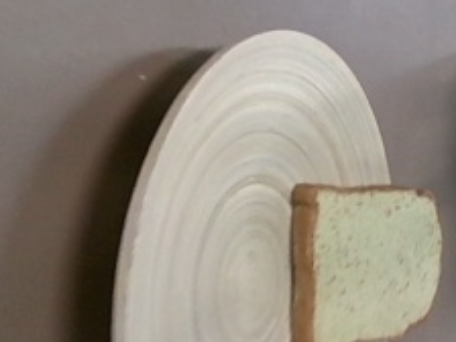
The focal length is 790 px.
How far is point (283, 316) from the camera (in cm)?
48.7
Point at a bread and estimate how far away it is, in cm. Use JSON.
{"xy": [365, 241], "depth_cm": 51.7}
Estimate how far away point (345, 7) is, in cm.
59.7
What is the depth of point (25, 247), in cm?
32.7
